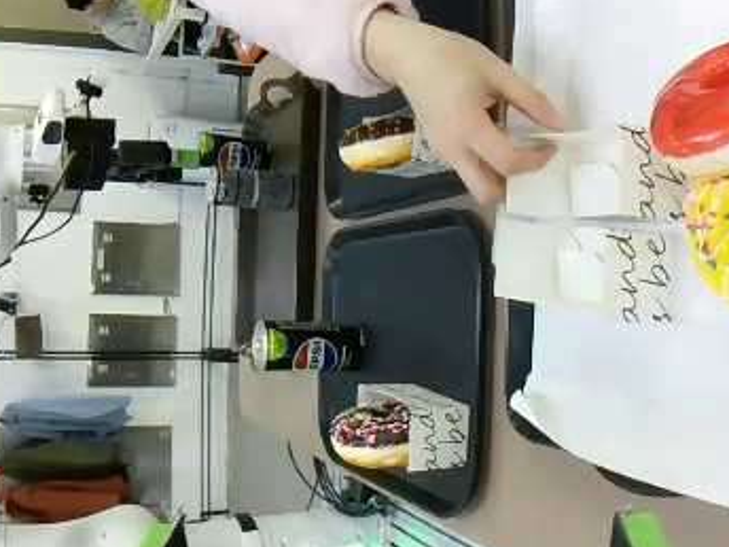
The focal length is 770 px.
* **camera-to-point at (102,297) distance:** 3.953 meters
* **the point at (219,452) camera depth:** 4.068 meters
* **camera depth of the point at (596,77):** 0.478 meters
* **the point at (1,465) distance to camera:** 3.622 meters
* **depth at the point at (624,503):** 0.459 meters
* **the point at (463,191) distance from viewpoint:** 0.655 meters
* **line length the point at (431,240) to the point at (463,191):** 0.064 meters
* **the point at (431,240) camera depth:** 0.698 meters
